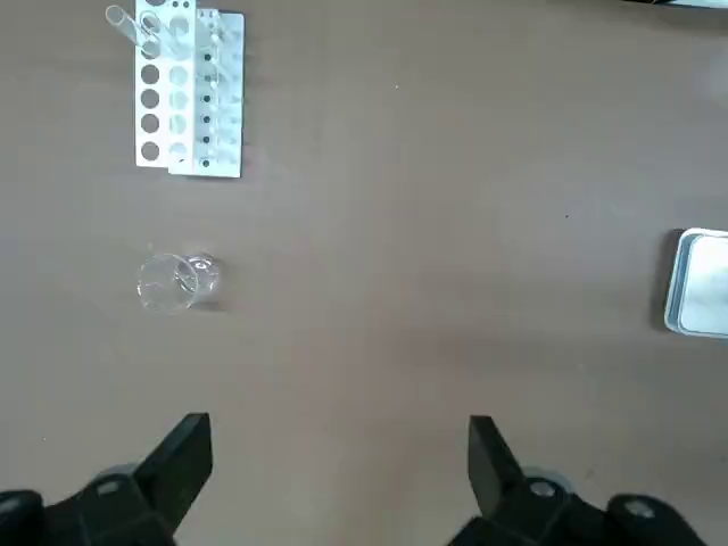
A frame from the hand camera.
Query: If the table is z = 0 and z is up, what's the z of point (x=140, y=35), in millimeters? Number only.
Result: 111
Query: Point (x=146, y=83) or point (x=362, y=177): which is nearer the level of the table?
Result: point (x=362, y=177)
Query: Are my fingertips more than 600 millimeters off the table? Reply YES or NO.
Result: NO
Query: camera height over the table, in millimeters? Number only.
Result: 637
